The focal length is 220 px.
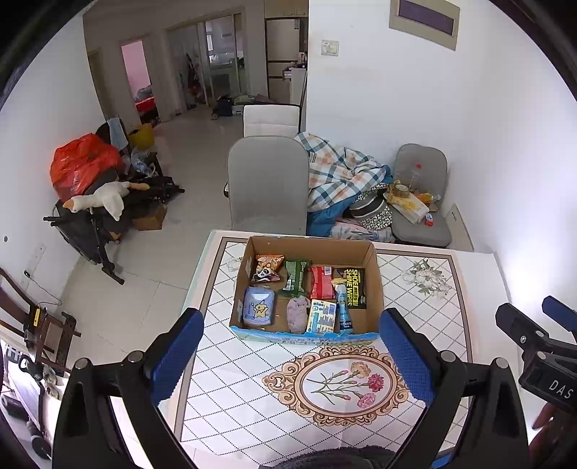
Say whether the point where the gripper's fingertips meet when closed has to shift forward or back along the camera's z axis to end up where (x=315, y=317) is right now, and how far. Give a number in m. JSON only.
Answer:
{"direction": "forward", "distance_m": 0.386}

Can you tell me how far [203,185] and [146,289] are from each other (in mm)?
1218

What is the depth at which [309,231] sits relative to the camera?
127.2 centimetres

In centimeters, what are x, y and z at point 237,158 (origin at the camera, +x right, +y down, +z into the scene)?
(-25.1, -41.2, 96.7)

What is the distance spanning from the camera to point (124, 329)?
1.21m

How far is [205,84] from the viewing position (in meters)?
3.43

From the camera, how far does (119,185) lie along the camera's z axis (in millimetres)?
1330

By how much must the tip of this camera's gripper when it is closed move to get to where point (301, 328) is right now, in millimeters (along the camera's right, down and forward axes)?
(26, 167, 382)

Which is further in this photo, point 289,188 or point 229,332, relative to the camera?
point 289,188

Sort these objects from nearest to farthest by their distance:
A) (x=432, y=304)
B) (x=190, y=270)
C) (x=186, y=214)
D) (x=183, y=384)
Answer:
(x=183, y=384) → (x=432, y=304) → (x=190, y=270) → (x=186, y=214)

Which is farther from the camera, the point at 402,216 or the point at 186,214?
the point at 186,214

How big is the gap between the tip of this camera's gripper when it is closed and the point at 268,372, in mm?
458

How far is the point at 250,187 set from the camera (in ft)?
3.49

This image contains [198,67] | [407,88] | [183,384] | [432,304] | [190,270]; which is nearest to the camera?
[183,384]

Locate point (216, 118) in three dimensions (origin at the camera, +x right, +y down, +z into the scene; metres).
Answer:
(-1.350, -2.320, 3.387)

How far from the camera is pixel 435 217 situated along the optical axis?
1225 mm

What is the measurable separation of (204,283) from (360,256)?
48.0 cm

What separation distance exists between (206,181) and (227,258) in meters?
1.81

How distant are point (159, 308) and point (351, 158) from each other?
64.63 inches

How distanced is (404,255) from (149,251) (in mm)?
1862

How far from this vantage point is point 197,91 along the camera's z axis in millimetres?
3790

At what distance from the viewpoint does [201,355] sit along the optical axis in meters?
0.51

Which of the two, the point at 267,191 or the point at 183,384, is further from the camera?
the point at 267,191

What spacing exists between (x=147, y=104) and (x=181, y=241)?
4327 mm

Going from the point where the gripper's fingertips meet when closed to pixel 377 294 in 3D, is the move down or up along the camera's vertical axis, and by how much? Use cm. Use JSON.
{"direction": "down", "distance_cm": 8.6}

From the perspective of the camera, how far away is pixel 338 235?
1293 mm

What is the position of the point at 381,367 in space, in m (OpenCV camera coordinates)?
(0.238, 0.319, 0.483)
